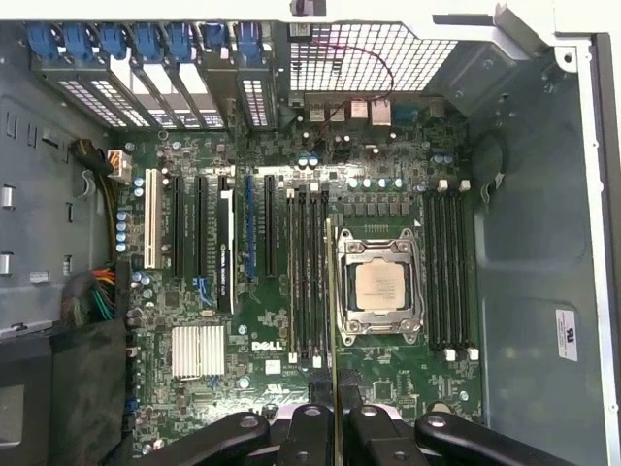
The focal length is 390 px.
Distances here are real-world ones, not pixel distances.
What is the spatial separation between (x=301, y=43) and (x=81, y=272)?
0.230 meters

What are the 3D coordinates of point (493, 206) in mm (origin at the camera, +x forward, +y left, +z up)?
(331, -160, 28)

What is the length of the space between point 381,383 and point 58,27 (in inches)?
13.81

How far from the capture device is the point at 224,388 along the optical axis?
1.093ft

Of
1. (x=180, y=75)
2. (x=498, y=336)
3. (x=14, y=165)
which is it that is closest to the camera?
(x=14, y=165)

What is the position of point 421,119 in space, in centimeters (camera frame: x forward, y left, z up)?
(35.8, -10.5, 11.1)

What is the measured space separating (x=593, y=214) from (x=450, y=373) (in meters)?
0.193

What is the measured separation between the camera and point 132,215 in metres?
0.339

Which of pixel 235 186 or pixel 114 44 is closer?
pixel 114 44

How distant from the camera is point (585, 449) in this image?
22.0cm

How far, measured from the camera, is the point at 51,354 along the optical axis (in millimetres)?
219

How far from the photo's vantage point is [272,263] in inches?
13.30

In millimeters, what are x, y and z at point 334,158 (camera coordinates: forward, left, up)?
(353, -23, 73)

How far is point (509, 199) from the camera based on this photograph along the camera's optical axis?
0.305m

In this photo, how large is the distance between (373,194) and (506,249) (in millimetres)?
120

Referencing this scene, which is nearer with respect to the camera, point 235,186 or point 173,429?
point 235,186

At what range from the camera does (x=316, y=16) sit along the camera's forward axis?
20.6 centimetres

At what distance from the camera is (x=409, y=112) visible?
0.351 metres

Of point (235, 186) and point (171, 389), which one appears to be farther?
point (171, 389)

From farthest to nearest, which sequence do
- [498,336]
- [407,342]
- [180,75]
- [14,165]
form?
[407,342], [498,336], [180,75], [14,165]

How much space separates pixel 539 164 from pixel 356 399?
0.222m

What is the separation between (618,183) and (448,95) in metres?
0.146

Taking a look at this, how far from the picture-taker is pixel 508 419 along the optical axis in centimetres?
30.7
